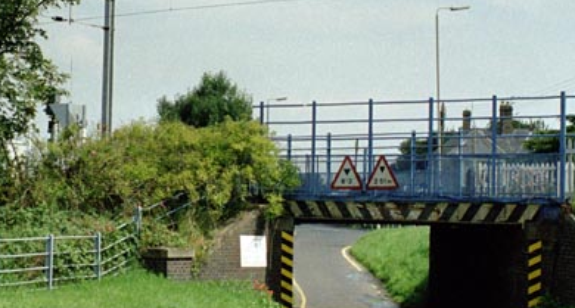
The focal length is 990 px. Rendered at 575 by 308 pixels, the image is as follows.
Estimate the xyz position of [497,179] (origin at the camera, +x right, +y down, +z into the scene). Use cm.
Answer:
(521, 62, 2471)

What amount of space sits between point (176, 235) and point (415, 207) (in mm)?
6002

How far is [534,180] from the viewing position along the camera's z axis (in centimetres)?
2419

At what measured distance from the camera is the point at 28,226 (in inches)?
927

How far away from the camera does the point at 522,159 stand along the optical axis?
2447cm

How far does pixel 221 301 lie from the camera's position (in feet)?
71.1

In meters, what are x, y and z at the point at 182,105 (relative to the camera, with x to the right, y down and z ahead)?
(-7.23, -3.33, 67.59)

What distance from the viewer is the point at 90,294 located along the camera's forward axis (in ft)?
64.0

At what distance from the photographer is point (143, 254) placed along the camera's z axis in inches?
931

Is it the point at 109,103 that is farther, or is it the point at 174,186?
the point at 109,103

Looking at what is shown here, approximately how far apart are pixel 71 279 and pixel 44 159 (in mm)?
5723

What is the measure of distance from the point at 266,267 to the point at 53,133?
7208mm

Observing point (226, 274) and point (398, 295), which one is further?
point (398, 295)

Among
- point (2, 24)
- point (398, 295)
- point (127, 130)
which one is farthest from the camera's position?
point (398, 295)

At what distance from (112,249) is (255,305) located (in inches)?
142

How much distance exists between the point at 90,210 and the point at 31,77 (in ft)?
13.0

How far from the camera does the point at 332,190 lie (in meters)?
25.8

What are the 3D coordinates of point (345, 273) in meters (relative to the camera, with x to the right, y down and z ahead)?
(2.77, 5.69, 47.14)

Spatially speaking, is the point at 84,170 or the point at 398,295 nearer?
the point at 84,170

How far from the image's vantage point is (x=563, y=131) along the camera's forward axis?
76.4 ft

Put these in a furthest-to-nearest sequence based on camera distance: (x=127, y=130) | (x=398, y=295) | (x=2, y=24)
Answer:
(x=398, y=295) → (x=127, y=130) → (x=2, y=24)

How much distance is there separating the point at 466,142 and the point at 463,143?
35 centimetres

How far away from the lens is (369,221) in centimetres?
2511
